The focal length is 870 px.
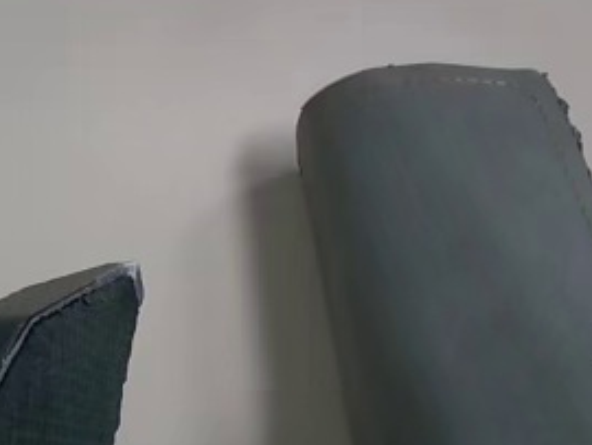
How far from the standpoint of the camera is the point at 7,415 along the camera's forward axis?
70 mm

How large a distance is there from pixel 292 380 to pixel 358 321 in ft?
0.07

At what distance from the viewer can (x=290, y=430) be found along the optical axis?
0.16 m

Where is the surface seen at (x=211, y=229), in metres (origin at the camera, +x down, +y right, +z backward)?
(0.001, -0.017, -0.184)

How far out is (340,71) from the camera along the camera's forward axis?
0.22 m

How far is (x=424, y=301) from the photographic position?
0.15m

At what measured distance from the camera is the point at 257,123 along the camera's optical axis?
0.672 feet

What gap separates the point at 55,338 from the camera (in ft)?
0.26

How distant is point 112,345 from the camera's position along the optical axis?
3.69 inches

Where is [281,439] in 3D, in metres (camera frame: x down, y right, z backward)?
(0.040, -0.002, -0.159)

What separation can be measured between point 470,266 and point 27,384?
96mm

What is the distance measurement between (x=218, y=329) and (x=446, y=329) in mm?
48

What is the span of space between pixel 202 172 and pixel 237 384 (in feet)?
0.17

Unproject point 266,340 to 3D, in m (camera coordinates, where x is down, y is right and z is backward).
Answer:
(0.023, -0.006, -0.171)

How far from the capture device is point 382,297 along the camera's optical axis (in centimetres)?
15.2

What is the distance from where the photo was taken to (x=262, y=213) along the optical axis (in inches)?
7.43
